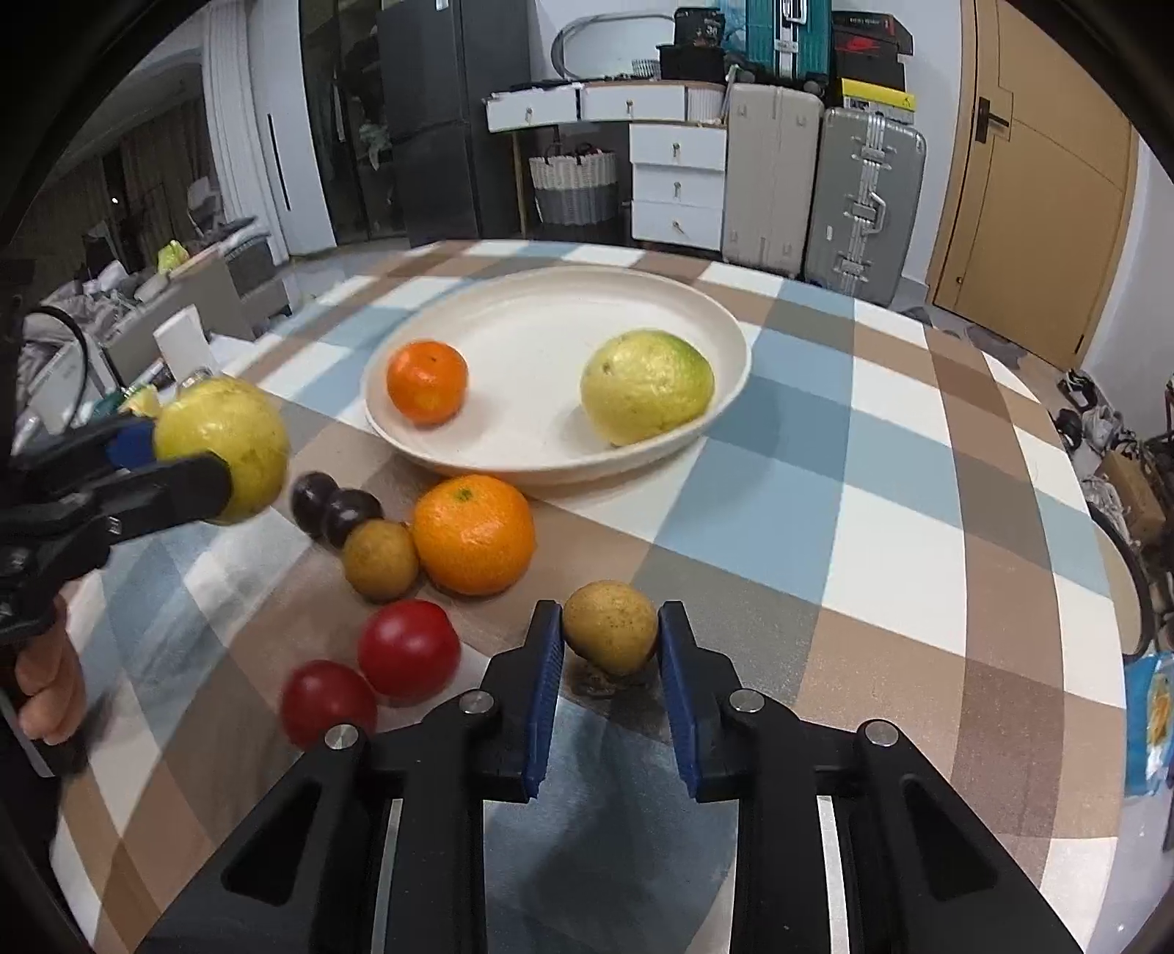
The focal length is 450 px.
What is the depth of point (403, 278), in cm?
36.9
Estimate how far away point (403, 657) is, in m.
0.108
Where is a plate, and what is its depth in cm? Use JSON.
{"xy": [535, 323], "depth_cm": 26.3}
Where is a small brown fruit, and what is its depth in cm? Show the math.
Position in the image: (610, 627)
Endpoints: (610, 580), (610, 675)
Apparent span = 675 - 580 = 95 px
Physical span ~ 2.5 cm
Depth = focal length * physical span / apparent span = 450 * 2.5 / 95 = 11.8 cm
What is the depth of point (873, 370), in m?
0.234
